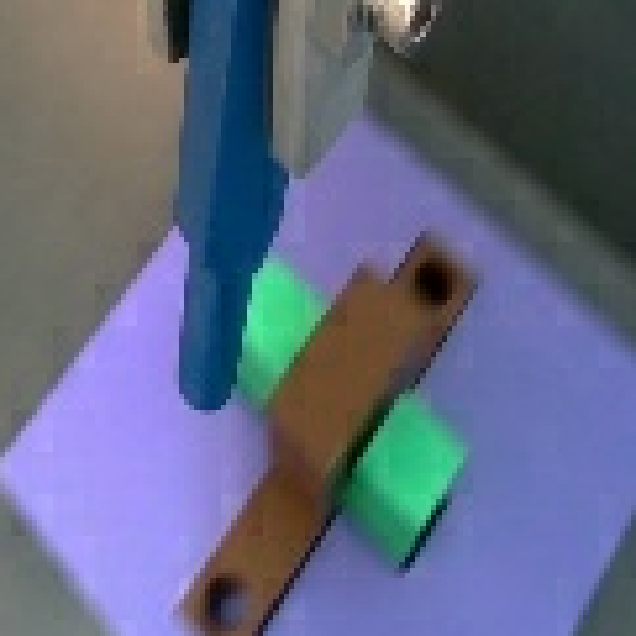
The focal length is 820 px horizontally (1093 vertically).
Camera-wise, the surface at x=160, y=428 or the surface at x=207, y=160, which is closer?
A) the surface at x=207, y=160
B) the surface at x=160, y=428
A
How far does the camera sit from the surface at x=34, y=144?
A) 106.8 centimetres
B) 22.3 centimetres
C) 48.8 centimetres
C
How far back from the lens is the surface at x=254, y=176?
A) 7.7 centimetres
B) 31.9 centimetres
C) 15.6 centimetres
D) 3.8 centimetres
C
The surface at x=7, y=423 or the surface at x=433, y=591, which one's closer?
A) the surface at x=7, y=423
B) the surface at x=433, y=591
B
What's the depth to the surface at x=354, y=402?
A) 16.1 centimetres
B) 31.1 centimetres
B
